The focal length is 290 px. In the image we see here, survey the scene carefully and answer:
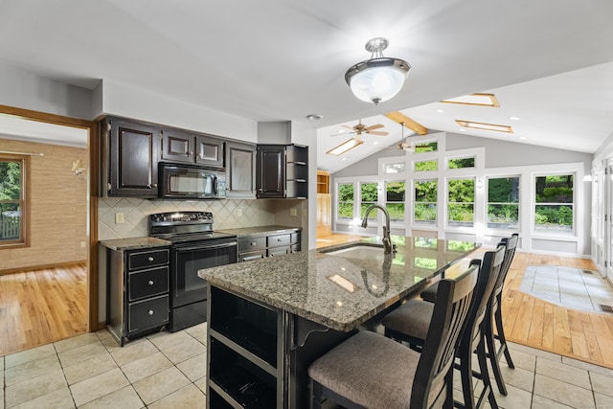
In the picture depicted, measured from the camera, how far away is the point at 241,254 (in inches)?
132

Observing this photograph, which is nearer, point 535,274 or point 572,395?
point 572,395

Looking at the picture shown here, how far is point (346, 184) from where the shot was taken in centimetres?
1057

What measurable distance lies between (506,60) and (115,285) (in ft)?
12.6

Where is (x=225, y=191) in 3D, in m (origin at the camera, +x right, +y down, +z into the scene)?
(-0.99, -0.16, 3.51)

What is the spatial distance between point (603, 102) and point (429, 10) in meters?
2.99

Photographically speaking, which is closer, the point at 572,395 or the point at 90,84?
the point at 572,395

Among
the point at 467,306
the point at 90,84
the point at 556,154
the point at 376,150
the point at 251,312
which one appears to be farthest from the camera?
the point at 376,150

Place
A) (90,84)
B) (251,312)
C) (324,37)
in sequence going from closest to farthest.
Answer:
(251,312) → (324,37) → (90,84)

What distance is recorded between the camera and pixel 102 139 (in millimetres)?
2781

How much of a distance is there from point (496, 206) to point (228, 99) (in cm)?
732

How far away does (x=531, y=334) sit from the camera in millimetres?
2795

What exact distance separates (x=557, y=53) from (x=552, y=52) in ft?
0.16

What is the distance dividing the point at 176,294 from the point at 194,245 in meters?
0.50

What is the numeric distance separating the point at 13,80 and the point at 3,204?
3.88 meters

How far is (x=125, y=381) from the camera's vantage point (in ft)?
6.79

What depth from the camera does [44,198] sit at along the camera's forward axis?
518 centimetres

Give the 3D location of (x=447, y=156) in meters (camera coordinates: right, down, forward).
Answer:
(3.97, -1.34, 8.07)

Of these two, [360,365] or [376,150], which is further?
[376,150]

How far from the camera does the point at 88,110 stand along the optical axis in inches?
111

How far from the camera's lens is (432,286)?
6.81ft

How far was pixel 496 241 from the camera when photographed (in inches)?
287

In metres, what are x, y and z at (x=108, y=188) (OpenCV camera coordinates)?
(-1.83, -0.15, 2.66)
